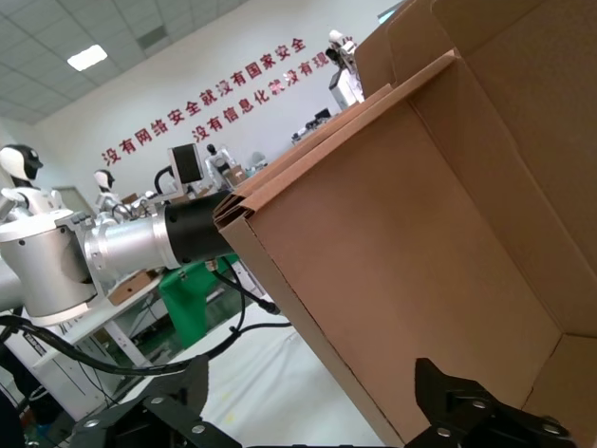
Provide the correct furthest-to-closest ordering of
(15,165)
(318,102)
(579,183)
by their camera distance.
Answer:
1. (318,102)
2. (15,165)
3. (579,183)

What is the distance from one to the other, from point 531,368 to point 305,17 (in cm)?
712.6

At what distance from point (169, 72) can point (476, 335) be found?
23.636 ft

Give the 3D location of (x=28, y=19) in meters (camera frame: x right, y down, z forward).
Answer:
(-3.287, -2.495, 4.511)

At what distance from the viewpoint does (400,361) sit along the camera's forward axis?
0.740 feet

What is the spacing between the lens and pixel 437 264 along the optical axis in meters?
0.255

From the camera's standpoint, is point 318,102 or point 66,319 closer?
point 66,319

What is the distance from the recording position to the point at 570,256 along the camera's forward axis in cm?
24.8

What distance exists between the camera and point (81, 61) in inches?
225.95

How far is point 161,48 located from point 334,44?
12.347 feet

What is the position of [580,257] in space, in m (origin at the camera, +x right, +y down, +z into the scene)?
(0.187, 0.022, 0.243)

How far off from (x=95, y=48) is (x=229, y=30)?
7.080 feet

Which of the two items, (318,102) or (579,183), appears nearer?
(579,183)

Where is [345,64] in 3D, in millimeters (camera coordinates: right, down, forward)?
(519, -1783, 4135)

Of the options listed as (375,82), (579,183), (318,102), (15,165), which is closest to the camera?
(579,183)

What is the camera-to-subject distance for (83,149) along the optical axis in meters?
6.631

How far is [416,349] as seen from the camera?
232 mm

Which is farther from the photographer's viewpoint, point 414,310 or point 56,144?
point 56,144

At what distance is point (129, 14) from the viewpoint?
17.478 feet

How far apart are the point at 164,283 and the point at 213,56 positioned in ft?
19.355

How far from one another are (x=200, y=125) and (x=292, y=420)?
675.8cm

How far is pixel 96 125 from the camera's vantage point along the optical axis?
6.580 metres

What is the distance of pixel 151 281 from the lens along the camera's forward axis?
1.585 metres
